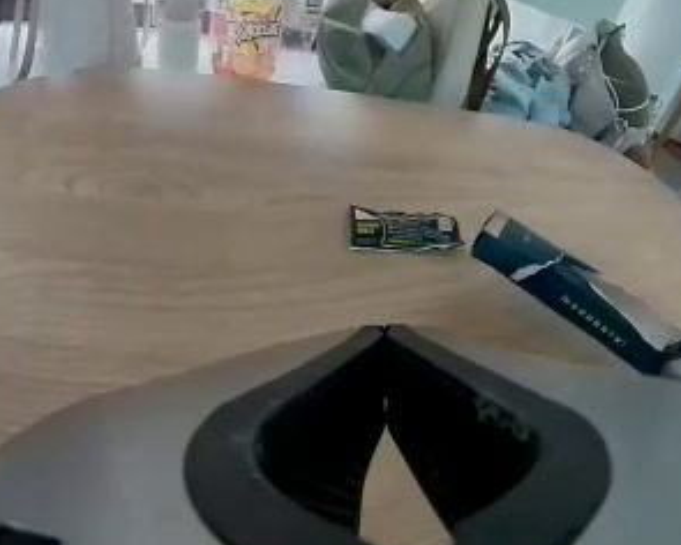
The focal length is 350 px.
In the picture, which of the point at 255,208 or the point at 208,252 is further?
the point at 255,208

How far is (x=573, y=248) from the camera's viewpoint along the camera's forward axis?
29.0 centimetres

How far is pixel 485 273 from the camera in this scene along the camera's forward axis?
0.822ft

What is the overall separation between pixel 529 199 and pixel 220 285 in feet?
0.996

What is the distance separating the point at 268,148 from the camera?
0.292m

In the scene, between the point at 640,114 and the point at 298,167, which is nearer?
the point at 298,167

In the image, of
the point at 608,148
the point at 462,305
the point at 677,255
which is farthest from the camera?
the point at 608,148

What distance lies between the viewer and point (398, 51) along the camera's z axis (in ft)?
1.370

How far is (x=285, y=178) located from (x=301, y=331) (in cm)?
13.1

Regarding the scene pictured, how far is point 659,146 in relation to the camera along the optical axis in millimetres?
649

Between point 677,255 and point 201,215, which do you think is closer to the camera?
point 201,215

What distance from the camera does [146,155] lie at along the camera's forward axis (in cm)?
25.2

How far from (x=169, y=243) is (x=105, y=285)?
4.6 cm

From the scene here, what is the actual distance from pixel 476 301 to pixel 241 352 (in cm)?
15.1

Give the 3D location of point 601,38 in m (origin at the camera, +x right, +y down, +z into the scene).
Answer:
(0.587, -0.487, 0.525)

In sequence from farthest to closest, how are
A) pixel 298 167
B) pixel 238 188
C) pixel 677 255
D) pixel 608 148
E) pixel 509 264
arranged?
pixel 608 148
pixel 677 255
pixel 298 167
pixel 238 188
pixel 509 264

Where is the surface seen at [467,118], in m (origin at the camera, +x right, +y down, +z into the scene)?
(0.180, -0.210, 0.435)

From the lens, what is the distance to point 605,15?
0.563 metres

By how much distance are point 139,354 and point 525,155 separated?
44.6cm

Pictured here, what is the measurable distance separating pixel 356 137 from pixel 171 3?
1.133ft

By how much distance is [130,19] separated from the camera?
1.064 ft

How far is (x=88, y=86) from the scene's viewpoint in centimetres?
29.0

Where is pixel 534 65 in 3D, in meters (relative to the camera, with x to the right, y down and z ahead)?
(0.380, -0.384, 0.529)
